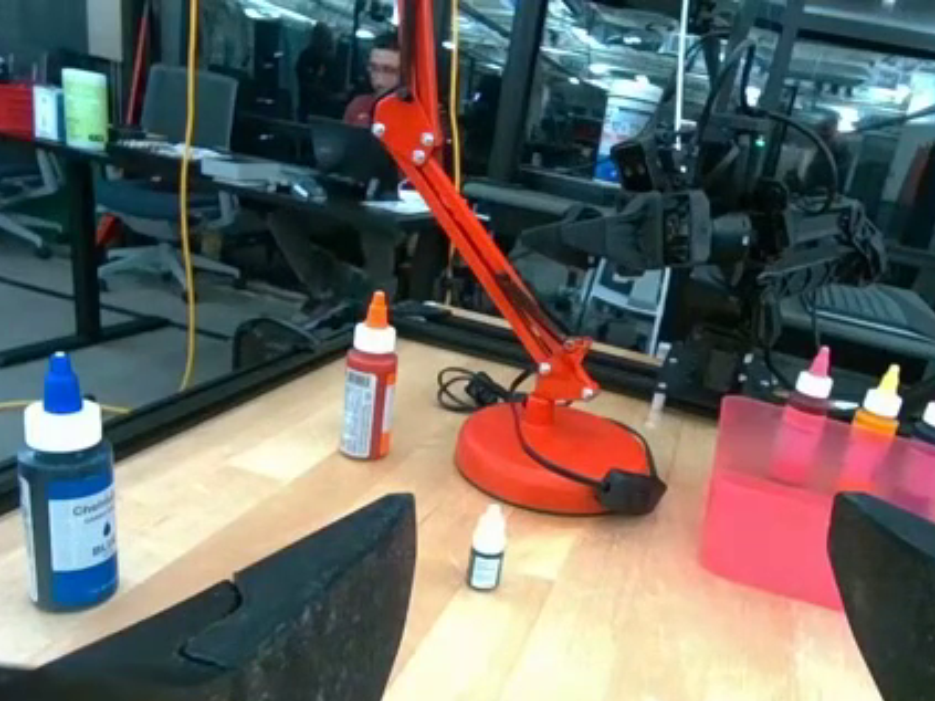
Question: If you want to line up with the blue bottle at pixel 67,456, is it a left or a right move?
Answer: Left

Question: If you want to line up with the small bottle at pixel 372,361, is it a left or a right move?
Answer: Left

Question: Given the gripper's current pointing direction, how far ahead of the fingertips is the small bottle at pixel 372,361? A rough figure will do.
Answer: 0.37 metres

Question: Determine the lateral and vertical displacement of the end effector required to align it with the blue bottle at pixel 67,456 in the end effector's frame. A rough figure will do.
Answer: 0.22 metres to the left / 0.07 metres down

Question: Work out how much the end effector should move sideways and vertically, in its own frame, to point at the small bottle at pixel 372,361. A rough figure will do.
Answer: 0.14 metres to the left / 0.08 metres down

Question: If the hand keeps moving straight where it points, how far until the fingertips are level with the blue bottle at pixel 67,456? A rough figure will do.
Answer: 0.18 metres

